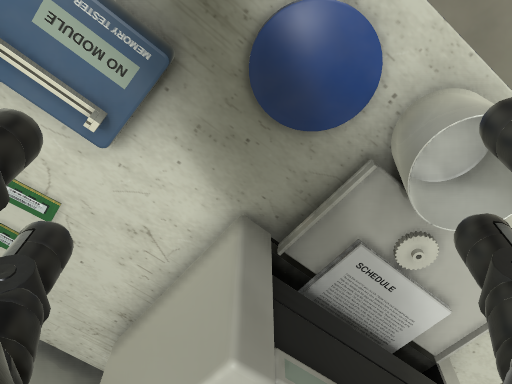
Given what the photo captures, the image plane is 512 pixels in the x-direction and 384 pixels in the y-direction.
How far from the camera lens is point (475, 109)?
35.9cm

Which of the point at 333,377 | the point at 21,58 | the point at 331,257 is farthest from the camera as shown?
the point at 331,257

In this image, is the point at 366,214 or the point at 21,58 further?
the point at 366,214

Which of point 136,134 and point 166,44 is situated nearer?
point 166,44

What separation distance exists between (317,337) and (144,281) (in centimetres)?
22.1

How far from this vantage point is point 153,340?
1.554ft

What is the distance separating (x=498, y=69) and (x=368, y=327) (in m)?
0.934

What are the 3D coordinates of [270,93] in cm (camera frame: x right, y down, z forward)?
(1.3, -8.8, 41.3)

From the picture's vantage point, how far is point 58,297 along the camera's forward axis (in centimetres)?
55.4

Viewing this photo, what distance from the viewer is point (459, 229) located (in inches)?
5.56

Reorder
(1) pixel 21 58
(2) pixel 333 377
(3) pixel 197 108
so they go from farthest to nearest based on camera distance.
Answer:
(3) pixel 197 108 > (2) pixel 333 377 > (1) pixel 21 58

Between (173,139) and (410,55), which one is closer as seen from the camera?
(410,55)

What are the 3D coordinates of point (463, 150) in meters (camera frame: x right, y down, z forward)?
(0.201, -0.040, 0.449)

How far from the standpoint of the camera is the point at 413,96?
42.3 centimetres

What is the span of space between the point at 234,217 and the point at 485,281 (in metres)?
0.378

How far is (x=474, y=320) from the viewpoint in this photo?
526 mm

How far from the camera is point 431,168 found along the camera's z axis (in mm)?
459

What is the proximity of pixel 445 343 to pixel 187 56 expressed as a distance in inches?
17.09

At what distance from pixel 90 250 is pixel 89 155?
0.393ft

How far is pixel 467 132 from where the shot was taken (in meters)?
0.439

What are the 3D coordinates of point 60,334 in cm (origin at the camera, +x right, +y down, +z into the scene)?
(-24.8, 18.0, 58.6)

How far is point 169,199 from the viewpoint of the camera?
48.2 centimetres

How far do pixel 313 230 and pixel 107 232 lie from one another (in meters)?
0.223
